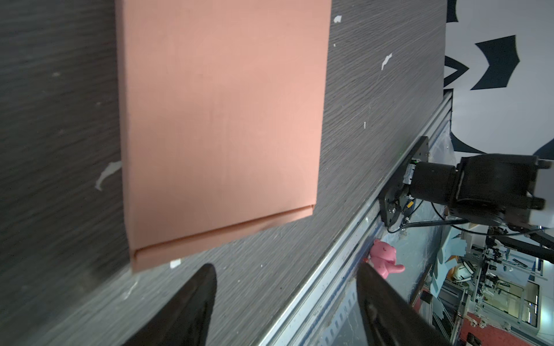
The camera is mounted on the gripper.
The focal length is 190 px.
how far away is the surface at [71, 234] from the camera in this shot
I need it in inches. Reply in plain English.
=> In this image, the depth of the surface at [71, 234] is roughly 3.5 inches.
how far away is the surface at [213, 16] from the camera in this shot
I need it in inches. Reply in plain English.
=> In this image, the depth of the surface at [213, 16] is roughly 3.1 inches.
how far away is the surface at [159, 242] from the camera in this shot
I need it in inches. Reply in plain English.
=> In this image, the depth of the surface at [159, 242] is roughly 3.0 inches.
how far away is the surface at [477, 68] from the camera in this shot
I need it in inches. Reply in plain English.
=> In this image, the depth of the surface at [477, 68] is roughly 17.6 inches.
